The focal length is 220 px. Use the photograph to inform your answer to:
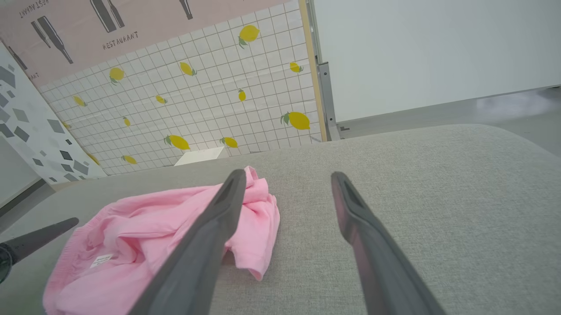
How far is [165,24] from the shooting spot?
744 mm

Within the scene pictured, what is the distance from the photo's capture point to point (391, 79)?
35.37 inches

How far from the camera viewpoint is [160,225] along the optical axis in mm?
234

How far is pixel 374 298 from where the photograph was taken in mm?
64

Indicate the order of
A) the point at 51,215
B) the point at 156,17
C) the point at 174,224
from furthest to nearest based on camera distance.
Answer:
the point at 156,17 > the point at 51,215 > the point at 174,224

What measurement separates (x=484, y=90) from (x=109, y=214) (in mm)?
1295

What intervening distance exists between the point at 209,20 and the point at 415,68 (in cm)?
80.2

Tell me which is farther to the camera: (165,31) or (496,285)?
(165,31)

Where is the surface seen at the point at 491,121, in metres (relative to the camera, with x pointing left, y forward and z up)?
(-0.943, 0.947, 0.154)

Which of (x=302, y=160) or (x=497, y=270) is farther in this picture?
(x=302, y=160)

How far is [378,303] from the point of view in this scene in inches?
2.40

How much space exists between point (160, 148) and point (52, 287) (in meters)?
0.918

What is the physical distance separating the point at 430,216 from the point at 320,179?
138 mm

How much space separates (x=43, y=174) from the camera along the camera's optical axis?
1.281 metres

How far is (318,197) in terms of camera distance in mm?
284

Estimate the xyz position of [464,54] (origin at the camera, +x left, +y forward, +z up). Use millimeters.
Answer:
(-707, 819, 396)

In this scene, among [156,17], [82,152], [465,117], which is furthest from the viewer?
[82,152]

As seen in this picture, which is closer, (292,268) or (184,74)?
(292,268)

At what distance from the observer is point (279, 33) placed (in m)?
0.721

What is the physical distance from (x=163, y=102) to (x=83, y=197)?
0.555m

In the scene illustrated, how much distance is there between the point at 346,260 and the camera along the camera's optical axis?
206mm

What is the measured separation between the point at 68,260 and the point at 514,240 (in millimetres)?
483

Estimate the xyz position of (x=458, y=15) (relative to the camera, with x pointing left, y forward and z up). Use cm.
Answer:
(-63.6, 75.4, 50.5)
